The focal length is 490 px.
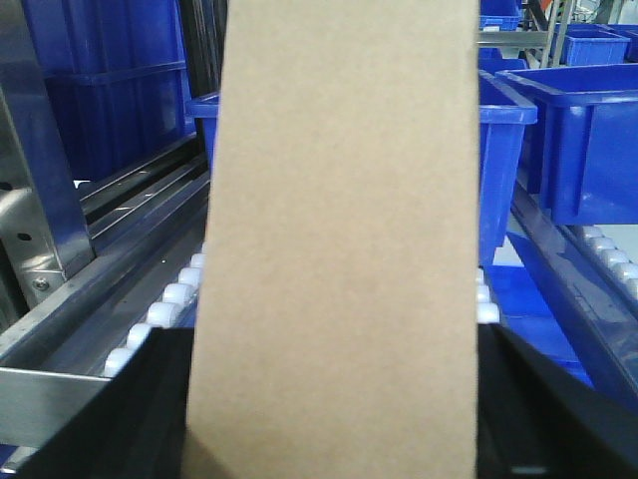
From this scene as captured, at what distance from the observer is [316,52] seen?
0.297 ft

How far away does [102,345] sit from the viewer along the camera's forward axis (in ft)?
1.463

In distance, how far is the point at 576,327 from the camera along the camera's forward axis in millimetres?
440

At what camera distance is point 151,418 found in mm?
78

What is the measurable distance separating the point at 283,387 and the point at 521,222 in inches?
22.40

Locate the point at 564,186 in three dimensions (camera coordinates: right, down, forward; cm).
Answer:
(31.1, -4.7, 62.5)

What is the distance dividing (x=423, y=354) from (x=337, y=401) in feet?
0.055

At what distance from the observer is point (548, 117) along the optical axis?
615 mm

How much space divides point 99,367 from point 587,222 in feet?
1.934

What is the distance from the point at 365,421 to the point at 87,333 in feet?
1.398

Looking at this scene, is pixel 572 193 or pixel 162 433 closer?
pixel 162 433

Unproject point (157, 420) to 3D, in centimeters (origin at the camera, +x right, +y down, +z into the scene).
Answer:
(-2.5, 3.1, 7.8)

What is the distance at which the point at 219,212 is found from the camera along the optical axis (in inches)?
3.50

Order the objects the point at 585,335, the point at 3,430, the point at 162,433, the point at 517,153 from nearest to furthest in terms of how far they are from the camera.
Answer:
1. the point at 162,433
2. the point at 3,430
3. the point at 585,335
4. the point at 517,153

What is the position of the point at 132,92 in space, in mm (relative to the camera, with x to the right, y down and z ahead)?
(-319, -224, 848)

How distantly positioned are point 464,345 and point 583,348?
410mm

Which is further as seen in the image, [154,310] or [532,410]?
[154,310]

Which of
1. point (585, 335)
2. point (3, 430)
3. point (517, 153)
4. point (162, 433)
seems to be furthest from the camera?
point (517, 153)

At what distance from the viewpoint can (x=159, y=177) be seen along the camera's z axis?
836 millimetres

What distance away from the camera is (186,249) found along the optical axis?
25.87 inches

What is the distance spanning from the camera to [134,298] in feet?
1.735
